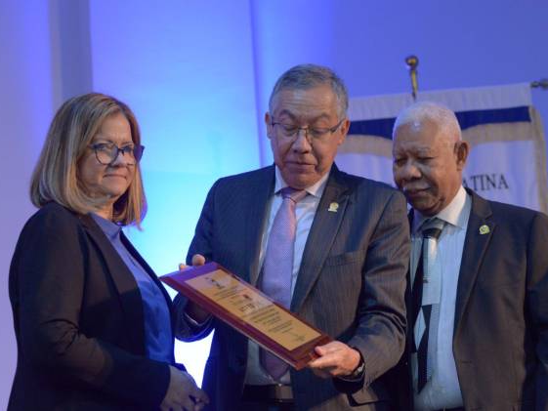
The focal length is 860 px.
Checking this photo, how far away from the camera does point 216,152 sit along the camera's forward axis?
491 cm

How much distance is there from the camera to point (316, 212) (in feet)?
8.32

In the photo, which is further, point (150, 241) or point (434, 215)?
point (150, 241)

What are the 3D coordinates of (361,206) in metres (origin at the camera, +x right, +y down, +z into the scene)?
(0.26, 0.00, 2.52)

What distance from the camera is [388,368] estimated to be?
235cm

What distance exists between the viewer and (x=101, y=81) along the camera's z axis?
168 inches

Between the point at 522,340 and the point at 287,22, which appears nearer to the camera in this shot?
the point at 522,340

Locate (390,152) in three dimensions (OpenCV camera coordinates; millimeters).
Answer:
(581, -264, 4279)

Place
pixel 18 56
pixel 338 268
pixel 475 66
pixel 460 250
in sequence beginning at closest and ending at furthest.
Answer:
1. pixel 338 268
2. pixel 460 250
3. pixel 18 56
4. pixel 475 66

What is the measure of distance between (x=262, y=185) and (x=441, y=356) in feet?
2.53

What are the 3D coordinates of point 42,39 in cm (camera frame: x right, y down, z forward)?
(-109, -78, 408)

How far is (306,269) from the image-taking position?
2397mm

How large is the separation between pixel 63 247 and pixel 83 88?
2.15m

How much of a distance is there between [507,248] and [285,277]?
0.80m

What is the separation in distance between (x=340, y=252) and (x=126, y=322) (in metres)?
0.62

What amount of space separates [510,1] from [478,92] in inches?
52.7

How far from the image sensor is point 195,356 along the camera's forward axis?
14.5 ft

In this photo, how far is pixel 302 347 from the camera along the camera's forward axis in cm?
204

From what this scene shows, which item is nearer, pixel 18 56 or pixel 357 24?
pixel 18 56

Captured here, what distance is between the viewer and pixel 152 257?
4.46 metres

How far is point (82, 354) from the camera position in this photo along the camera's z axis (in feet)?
7.15

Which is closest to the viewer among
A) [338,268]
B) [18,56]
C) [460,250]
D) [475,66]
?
[338,268]

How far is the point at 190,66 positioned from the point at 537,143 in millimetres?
1923
